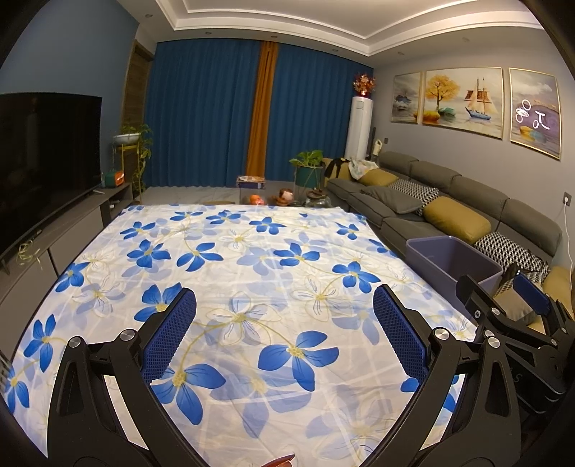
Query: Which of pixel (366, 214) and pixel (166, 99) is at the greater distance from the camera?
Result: pixel (166, 99)
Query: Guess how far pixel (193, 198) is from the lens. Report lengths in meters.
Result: 2.69
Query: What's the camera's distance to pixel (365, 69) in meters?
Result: 2.90
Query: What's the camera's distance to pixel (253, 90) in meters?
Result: 2.79
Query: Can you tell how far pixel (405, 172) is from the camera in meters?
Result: 2.35
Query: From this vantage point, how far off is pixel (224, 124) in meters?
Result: 2.91
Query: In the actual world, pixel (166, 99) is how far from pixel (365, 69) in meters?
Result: 3.32
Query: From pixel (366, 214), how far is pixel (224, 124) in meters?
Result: 2.39
